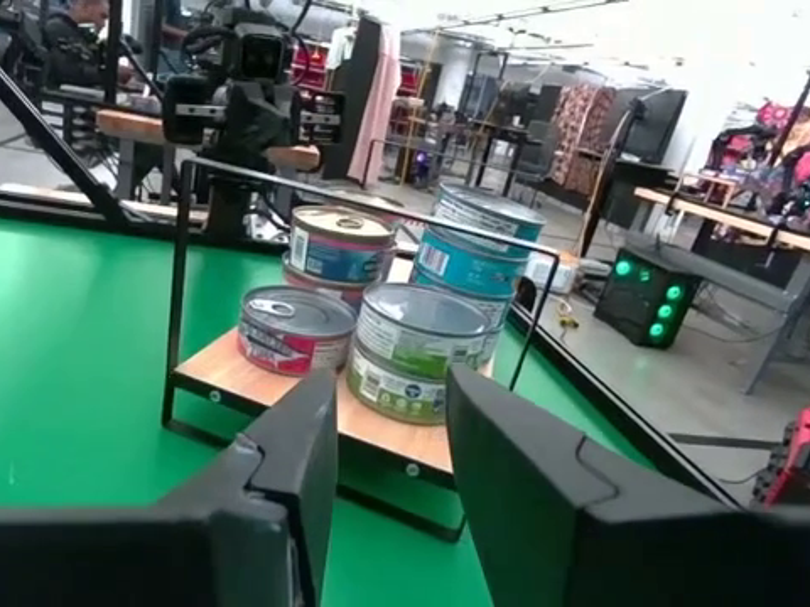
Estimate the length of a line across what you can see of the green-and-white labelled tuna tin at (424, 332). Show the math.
Physical size ≈ 8.2 cm
Edge pixels: (358, 319), (485, 345)
Apparent size = √((485 − 358)² + (345 − 319)²) = 130 px
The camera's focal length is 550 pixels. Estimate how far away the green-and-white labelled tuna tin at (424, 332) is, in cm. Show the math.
Distance from the camera = focal length × physical size ÷ apparent size = 550 × 8.2 ÷ 130 = 34.7 cm
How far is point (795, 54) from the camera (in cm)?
354.9
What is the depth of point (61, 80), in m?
2.320
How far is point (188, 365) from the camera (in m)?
0.357
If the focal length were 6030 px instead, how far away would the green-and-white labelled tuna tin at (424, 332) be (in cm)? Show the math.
Distance from the camera = focal length × physical size ÷ apparent size = 6030 × 8.2 ÷ 130 = 380.4 cm
